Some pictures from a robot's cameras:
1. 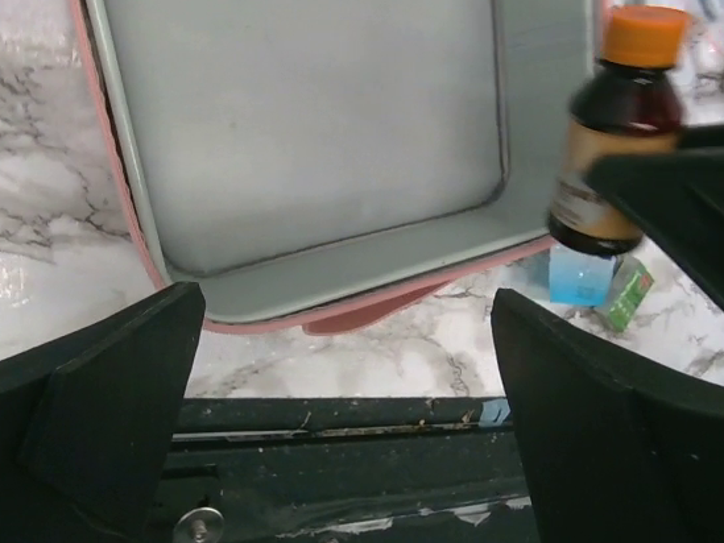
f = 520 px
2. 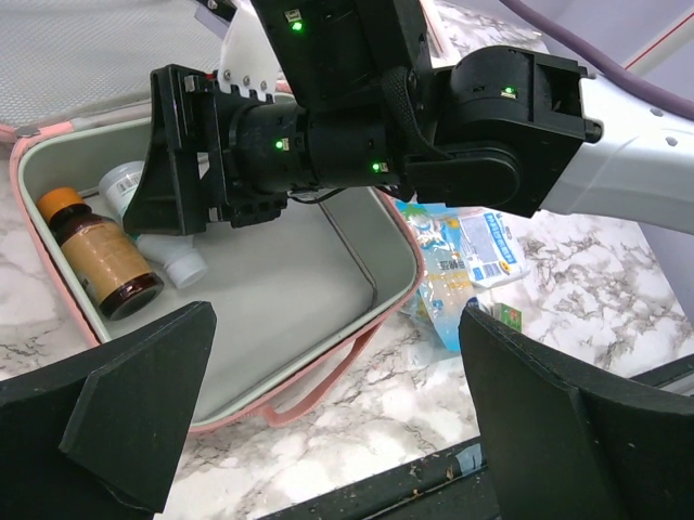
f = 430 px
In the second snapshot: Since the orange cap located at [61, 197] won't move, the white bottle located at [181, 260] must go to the left in the image to meet it.
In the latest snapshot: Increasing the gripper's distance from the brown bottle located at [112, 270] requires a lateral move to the right.
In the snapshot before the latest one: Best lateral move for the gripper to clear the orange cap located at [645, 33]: left.
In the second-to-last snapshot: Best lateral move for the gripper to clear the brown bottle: left.
